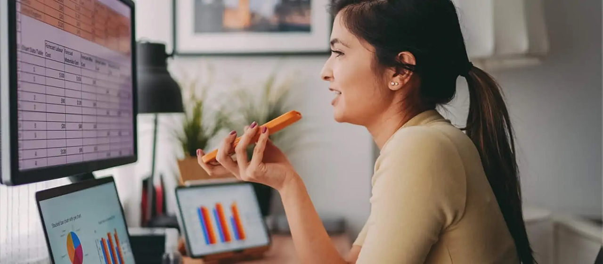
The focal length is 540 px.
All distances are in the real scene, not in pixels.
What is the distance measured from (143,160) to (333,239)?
0.73 m

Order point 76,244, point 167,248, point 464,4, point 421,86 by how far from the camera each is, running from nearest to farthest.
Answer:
point 76,244, point 421,86, point 167,248, point 464,4

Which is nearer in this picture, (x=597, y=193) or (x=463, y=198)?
(x=463, y=198)

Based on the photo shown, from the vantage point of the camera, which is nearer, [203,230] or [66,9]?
[66,9]

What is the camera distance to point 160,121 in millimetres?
1875

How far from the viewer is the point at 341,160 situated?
6.27 feet

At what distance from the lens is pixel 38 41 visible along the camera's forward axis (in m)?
0.68

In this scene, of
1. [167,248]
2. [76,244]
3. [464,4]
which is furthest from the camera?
[464,4]

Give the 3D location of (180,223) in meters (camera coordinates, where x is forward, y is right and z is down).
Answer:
(1.33, -0.30, 0.23)

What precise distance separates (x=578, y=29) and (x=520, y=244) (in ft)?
4.19

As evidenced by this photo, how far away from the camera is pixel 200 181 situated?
1.58 metres

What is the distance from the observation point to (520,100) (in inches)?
76.6

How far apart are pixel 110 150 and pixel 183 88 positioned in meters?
0.96

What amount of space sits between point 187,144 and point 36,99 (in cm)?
110

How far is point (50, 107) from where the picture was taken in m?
0.70

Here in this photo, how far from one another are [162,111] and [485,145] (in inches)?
36.5

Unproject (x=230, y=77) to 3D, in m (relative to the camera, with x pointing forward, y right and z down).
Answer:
(1.91, -0.25, -0.19)

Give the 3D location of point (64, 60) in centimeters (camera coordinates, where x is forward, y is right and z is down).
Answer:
(74, -33, -10)

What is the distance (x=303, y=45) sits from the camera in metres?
1.91

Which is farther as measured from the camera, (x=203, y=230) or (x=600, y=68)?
(x=600, y=68)

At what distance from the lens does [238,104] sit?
6.18 ft

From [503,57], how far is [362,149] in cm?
56

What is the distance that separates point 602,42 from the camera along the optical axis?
1.92 meters
